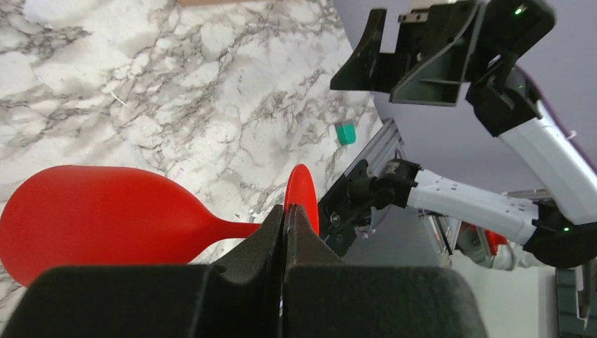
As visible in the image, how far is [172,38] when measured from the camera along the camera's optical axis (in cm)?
41.0

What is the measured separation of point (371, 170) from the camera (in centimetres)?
73.4

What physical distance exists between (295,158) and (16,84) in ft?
1.245

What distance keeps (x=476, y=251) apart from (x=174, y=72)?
1549 millimetres

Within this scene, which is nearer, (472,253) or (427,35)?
(427,35)

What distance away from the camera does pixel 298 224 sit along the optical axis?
0.111 m

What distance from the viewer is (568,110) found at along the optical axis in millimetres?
625

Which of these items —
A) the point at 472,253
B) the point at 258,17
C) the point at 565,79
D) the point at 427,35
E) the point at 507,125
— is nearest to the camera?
the point at 427,35

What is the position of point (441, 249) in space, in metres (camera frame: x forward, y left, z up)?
(1.015, -0.471, -0.258)

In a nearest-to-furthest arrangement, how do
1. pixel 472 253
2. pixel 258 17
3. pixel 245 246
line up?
pixel 245 246, pixel 258 17, pixel 472 253

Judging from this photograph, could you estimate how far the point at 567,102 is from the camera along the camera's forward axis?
2.028 ft

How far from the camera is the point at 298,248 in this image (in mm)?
89

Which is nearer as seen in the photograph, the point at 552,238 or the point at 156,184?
the point at 156,184

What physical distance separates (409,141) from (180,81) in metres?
0.659

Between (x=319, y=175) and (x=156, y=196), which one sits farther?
(x=319, y=175)

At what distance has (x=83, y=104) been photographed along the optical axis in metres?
0.325

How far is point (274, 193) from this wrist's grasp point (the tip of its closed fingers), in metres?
0.363

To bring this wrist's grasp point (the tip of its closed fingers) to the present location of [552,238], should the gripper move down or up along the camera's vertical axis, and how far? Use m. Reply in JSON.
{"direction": "down", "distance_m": 0.079}

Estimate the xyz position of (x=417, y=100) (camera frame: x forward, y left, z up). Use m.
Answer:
(0.303, -0.117, 0.072)

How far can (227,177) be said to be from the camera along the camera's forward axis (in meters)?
0.446

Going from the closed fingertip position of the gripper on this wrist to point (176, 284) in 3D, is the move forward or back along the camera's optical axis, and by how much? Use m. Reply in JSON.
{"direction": "back", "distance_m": 0.117}

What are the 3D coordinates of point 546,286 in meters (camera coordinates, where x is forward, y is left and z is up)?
(2.169, -1.768, -0.823)

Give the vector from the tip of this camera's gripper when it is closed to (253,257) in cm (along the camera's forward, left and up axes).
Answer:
(-6.7, 0.6, -0.4)

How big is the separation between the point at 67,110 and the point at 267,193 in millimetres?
283

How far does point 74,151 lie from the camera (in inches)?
12.36

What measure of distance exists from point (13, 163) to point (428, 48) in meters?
0.430

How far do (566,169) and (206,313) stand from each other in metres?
0.517
